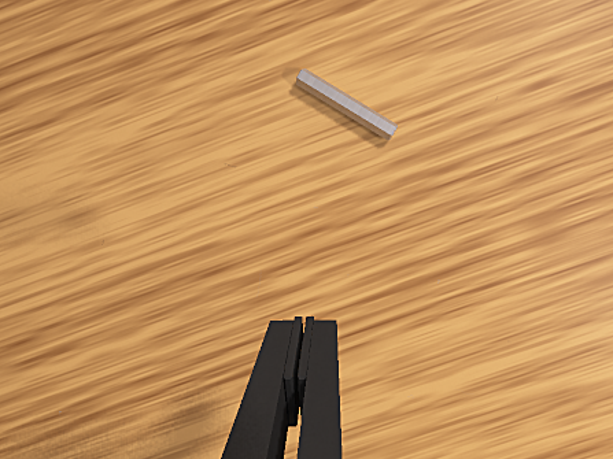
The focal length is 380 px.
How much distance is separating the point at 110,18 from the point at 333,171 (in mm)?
118

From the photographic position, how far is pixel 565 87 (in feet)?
0.492

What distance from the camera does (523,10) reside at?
0.151m

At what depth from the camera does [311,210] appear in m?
0.171

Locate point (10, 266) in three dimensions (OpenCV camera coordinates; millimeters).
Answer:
(-133, 17, 195)

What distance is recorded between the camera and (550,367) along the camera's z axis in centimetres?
15.8

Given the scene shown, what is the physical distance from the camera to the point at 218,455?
0.185 m

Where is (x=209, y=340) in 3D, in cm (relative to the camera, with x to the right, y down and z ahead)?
(-4.3, 5.0, 18.2)

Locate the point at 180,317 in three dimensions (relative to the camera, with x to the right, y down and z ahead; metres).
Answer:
(-0.056, 0.040, 0.183)

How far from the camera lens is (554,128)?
5.98 inches

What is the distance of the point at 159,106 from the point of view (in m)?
0.179

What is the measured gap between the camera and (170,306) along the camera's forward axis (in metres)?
0.184

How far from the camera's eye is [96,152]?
7.27 inches

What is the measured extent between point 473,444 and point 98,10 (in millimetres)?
254
